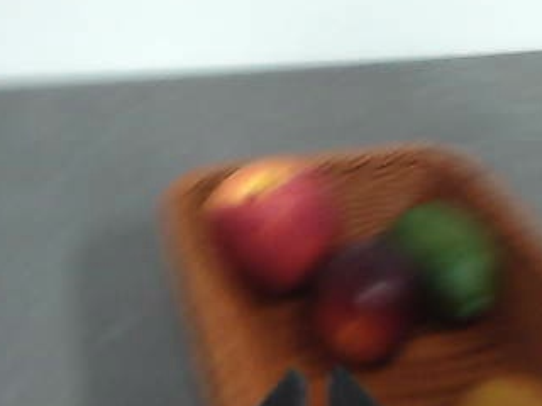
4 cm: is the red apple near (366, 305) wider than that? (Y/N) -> Y
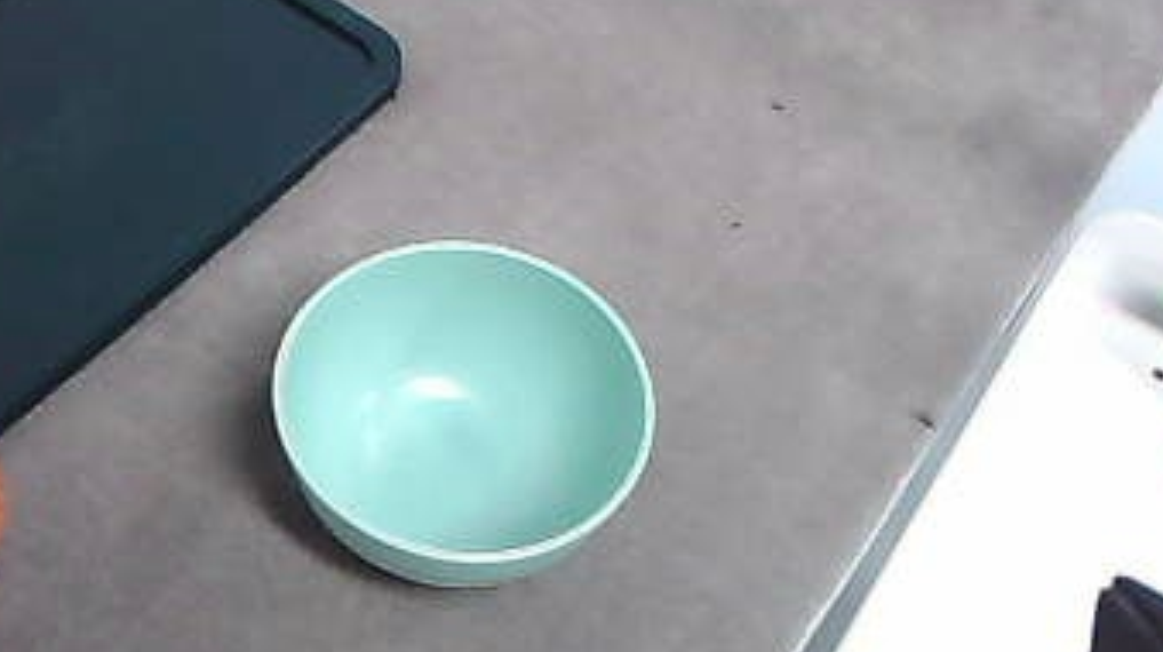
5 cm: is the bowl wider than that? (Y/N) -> Y
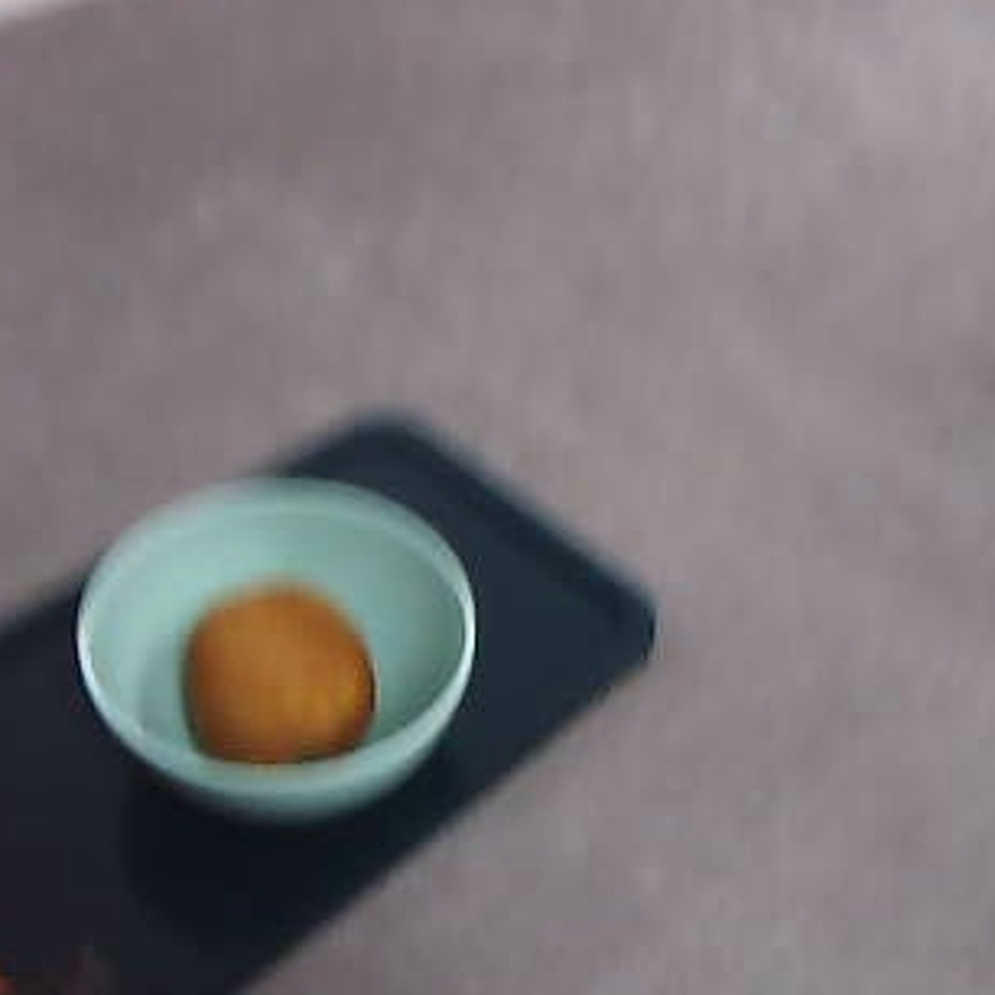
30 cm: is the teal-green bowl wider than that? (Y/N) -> N
